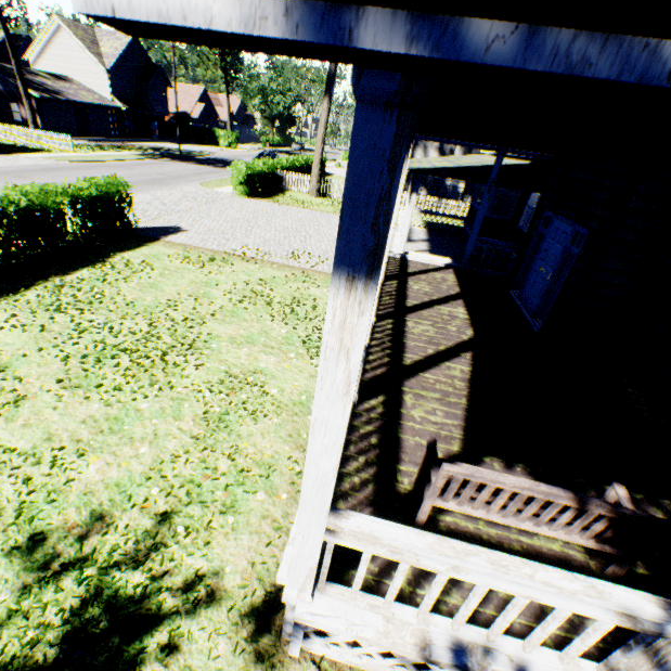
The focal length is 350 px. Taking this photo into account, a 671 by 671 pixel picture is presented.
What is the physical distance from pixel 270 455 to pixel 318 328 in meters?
3.90

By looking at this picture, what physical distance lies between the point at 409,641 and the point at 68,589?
331 cm

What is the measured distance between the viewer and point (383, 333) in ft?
22.2

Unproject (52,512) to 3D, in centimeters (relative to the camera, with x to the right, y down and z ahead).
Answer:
(-330, 206, 402)

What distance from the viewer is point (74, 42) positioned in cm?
3876

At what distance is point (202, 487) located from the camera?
15.0 ft

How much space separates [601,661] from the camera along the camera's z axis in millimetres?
2530

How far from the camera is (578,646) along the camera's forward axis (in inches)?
95.4

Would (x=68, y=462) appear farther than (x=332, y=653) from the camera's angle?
Yes

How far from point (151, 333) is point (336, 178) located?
3519cm

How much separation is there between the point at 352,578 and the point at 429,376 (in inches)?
133

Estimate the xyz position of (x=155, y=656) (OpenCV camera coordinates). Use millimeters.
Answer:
(-1611, 2872, 3112)

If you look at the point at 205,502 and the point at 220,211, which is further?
the point at 220,211

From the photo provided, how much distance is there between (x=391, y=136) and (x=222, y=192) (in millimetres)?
23200

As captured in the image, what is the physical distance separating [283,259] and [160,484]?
9.42 metres

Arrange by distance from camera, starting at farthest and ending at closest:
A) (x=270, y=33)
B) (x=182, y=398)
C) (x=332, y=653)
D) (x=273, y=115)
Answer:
(x=273, y=115)
(x=182, y=398)
(x=332, y=653)
(x=270, y=33)

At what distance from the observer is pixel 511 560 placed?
7.18ft

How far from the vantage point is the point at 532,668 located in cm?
255

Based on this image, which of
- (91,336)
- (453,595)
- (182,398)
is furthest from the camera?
(91,336)

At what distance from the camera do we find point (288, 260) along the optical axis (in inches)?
494

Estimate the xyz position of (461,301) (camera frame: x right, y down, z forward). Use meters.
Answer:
(3.17, -0.85, 8.77)

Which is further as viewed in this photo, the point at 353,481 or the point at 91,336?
the point at 91,336

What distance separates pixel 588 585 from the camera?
212 centimetres
